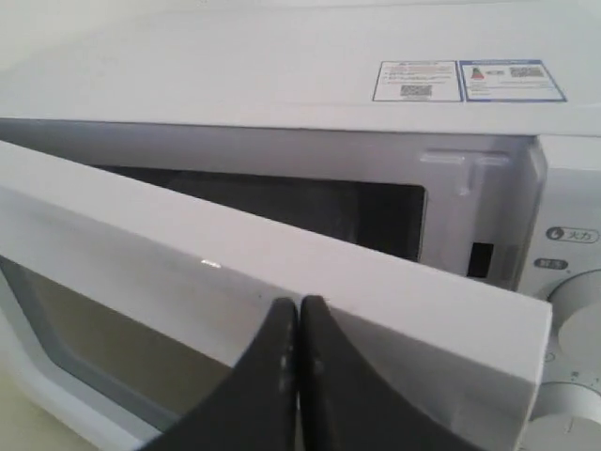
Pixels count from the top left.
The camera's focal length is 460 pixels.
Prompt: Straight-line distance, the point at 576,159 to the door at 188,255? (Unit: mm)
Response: About 150 millimetres.

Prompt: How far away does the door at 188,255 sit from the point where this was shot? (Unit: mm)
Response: About 137 millimetres.

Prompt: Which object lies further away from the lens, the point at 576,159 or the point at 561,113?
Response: The point at 561,113.

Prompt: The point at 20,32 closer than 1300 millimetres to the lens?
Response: Yes.

